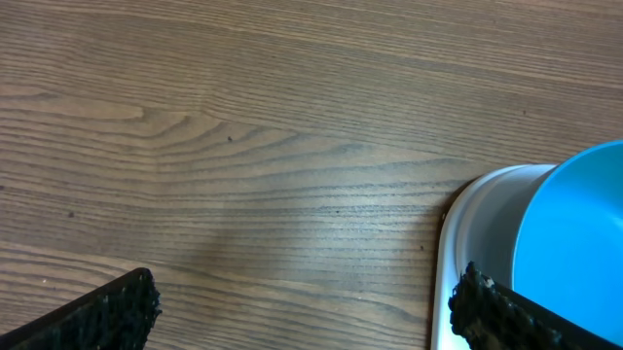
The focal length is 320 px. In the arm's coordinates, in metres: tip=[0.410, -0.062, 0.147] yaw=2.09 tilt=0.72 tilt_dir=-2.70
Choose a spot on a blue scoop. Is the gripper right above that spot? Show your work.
Blue scoop: pixel (568, 267)
Spot straight below the gripper: (296, 271)
Offset right in the image ≈ 0.181 m
Offset up in the image ≈ 0.005 m
Image right, in the arm's axes = (cos(yaw), sin(yaw)) = (cos(2.09), sin(2.09)) = (-0.496, 0.868)
Image up, in the arm's axes = (-sin(yaw), cos(yaw)) = (-0.868, -0.496)
Move = offset right · image right + offset up · image up = 0.181 · (-0.496, 0.868) + 0.005 · (-0.868, -0.496) = (-0.094, 0.155) m
New position = tip + move = (0.410, -0.062) + (-0.094, 0.155) = (0.316, 0.093) m
Distance to move = √((-0.094)² + 0.155²) = 0.181 m
Lined up (within 0.02 m)? 0.181 ≥ 0.02, so no
